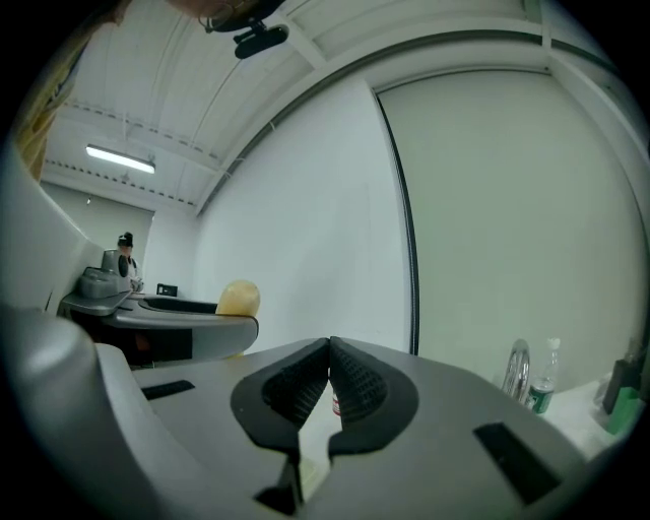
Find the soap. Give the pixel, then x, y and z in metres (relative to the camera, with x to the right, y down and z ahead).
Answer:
[239,298], at (-0.073, 0.031, 0.115)

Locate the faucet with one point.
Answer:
(516, 371)

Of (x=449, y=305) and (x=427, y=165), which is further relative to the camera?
(x=427, y=165)

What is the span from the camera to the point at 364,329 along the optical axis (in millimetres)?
452

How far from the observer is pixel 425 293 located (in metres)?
0.516

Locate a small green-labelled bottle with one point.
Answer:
[544,384]

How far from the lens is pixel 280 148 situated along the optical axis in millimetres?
1099

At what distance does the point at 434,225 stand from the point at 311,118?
47.31 inches

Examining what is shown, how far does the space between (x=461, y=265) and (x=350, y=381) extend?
61.3cm

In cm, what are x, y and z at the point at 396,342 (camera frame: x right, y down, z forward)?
(19.9, 23.4, 38.8)

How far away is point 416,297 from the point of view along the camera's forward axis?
1.729ft

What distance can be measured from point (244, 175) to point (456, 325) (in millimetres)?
2179

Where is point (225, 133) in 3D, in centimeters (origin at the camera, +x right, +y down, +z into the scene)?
(-134.4, -169.7, 146.0)

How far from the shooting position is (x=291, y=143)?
100.3cm

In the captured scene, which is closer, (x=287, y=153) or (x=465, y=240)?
(x=465, y=240)

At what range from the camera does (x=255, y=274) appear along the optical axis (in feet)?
2.967

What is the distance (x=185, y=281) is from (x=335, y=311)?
404.5 cm

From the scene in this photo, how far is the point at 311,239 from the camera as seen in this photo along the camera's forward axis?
0.663 m

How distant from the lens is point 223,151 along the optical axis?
5.759 feet

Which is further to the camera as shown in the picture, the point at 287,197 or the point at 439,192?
the point at 287,197
